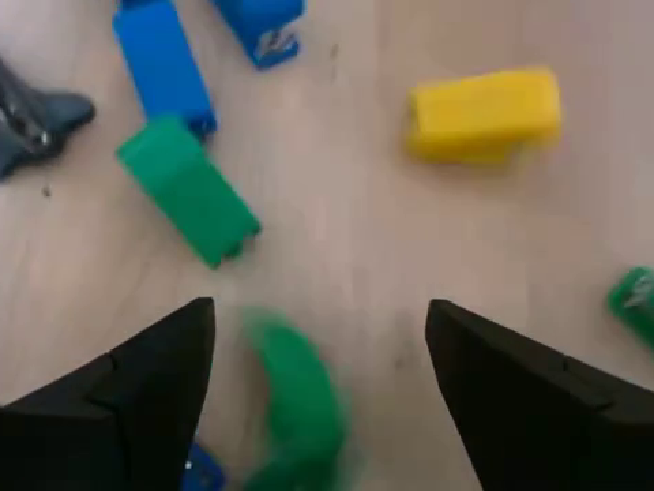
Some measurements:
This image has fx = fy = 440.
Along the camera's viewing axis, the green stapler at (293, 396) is 11 cm out.
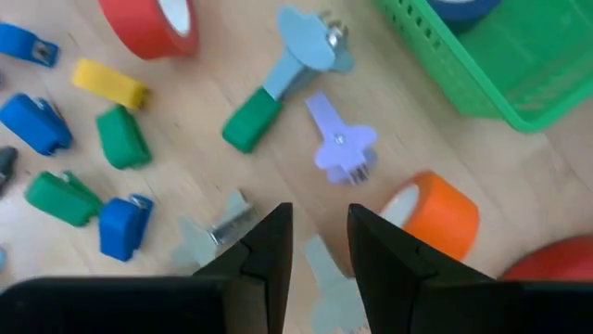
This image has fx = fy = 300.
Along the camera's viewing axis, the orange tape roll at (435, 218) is 13 cm out.
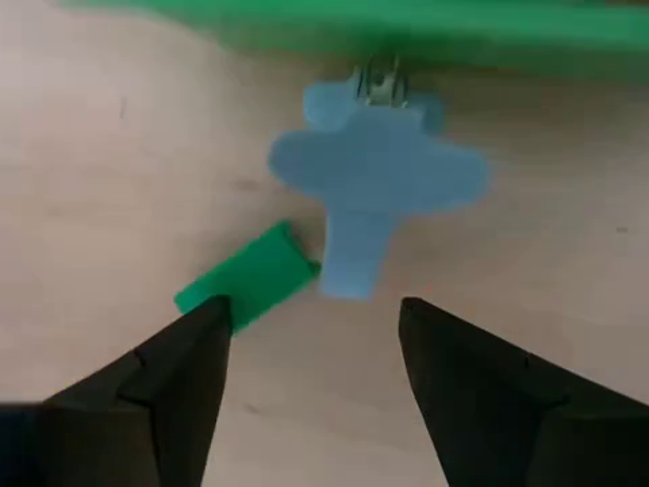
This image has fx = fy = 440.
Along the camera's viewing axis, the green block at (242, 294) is 12 cm out.
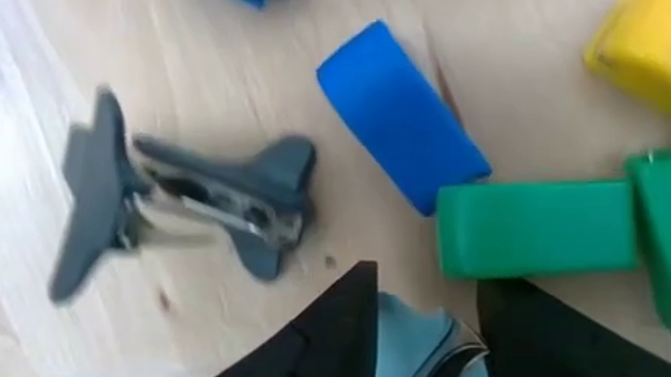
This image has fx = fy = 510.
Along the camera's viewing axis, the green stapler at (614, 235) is 9 cm out.
